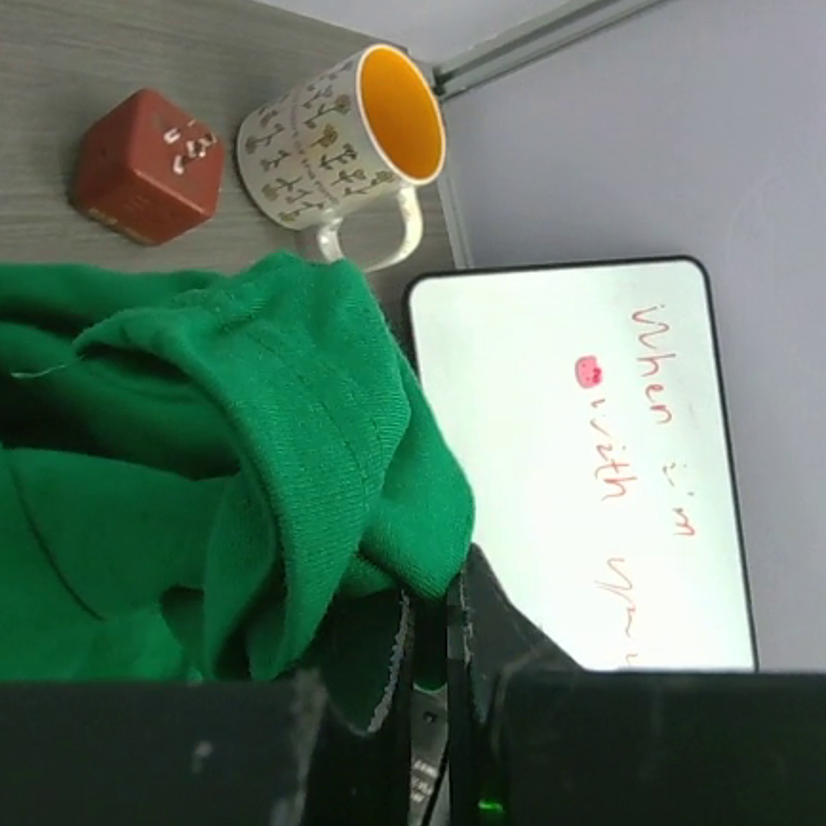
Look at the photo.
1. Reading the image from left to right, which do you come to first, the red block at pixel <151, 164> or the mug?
the red block
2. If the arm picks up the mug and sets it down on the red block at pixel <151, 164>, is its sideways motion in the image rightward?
no
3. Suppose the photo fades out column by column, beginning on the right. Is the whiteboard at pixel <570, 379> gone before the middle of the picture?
yes
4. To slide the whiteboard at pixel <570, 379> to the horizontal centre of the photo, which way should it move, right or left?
left
